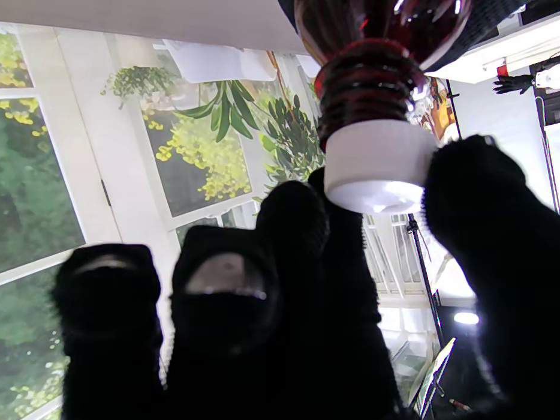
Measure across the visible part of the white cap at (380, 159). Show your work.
True size ≈ 2.7 cm
Endpoints: (378, 214), (383, 119)
Size in the image = √((383 - 378)² + (214 - 119)²) = 95 px
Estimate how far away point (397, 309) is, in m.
1.168
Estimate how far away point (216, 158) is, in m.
0.620
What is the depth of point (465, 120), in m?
3.478
